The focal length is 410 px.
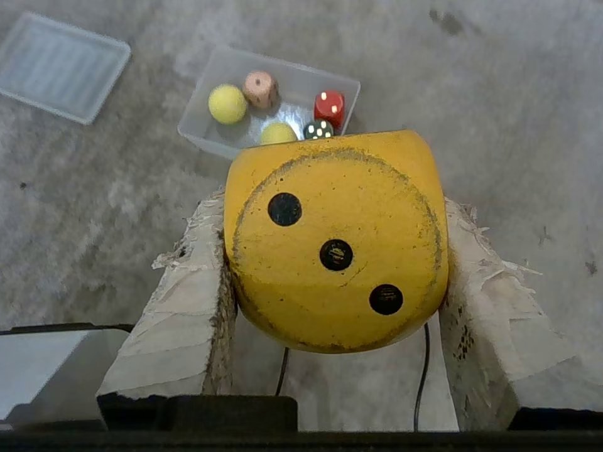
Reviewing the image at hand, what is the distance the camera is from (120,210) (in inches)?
27.87

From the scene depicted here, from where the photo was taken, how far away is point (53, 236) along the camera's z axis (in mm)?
707

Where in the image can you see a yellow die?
(334,245)

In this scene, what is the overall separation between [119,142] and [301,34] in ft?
1.305

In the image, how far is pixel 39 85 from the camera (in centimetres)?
78.5

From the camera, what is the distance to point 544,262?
634 millimetres

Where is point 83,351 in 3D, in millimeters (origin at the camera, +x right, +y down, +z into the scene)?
(-225, 129, 408)

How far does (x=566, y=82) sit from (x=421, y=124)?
0.868ft

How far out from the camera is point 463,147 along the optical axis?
685 mm

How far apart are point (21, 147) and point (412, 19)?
78.0cm

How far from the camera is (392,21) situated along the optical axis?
757mm

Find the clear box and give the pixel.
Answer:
[195, 134]

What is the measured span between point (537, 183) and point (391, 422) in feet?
1.469

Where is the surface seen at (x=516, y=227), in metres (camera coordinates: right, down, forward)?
(0.344, 0.003, 0.648)

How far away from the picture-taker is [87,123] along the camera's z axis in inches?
29.67

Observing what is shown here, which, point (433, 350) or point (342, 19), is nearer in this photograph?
point (433, 350)

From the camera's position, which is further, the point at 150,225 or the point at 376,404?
the point at 150,225

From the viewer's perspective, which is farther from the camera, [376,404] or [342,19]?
[342,19]

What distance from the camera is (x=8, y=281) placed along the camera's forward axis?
694 millimetres
